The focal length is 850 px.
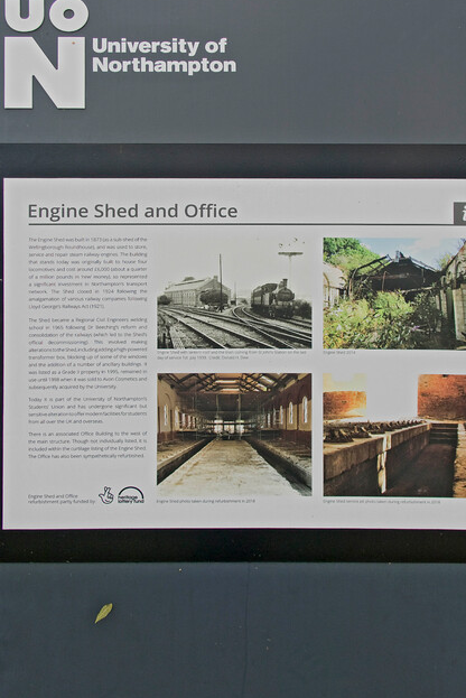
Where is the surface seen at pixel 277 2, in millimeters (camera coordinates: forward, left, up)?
(2300, -122, 958)

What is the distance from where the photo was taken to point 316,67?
90.9 inches

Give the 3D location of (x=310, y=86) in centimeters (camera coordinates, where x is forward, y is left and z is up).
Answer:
(231, -22, 73)

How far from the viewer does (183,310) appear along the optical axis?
7.57 feet

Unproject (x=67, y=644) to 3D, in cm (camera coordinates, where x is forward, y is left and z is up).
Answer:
(241, 46, -82)

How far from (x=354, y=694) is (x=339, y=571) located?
34cm

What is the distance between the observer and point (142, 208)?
231 centimetres

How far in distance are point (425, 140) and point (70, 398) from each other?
1205 mm

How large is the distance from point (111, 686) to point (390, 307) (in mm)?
1304

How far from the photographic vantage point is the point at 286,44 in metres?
2.30

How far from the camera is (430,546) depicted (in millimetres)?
2351

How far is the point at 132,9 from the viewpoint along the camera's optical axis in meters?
2.31

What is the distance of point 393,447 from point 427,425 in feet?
0.36

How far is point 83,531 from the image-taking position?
2.38m

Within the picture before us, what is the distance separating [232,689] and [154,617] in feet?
0.96

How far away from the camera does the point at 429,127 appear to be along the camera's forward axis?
7.53ft

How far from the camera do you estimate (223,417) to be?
91.2 inches

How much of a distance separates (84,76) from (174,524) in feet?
4.12
